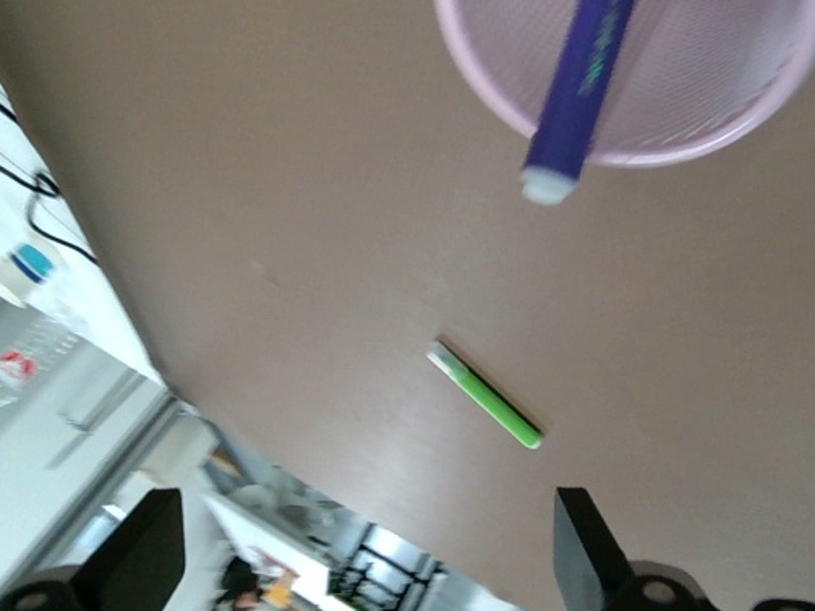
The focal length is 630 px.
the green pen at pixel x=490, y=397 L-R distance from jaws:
7.6 cm right
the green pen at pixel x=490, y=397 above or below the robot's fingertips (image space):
above
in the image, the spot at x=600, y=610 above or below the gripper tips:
below
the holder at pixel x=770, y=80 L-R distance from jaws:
10.4 cm right
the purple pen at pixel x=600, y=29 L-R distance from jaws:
5.6 cm right
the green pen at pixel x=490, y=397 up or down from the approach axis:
down
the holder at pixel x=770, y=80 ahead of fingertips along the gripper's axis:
0.8 cm
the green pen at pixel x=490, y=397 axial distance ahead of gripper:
34.9 cm
